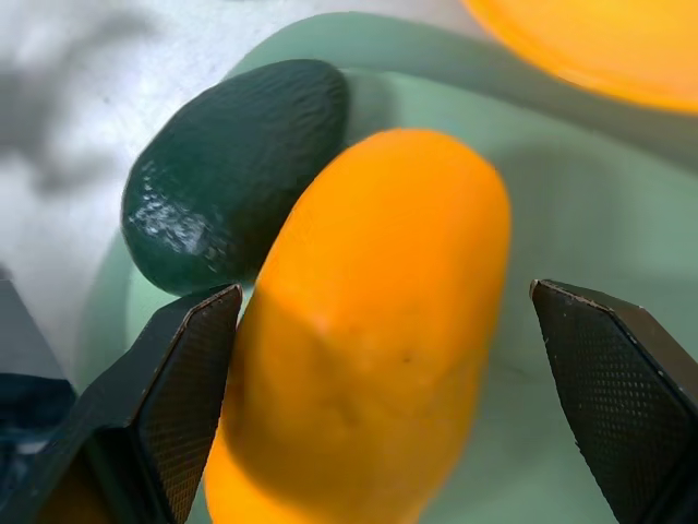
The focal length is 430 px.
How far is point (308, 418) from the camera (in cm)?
7.6
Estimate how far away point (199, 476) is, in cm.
7.3
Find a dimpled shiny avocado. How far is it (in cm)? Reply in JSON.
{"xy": [216, 182], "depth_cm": 11.3}
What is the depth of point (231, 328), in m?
0.091
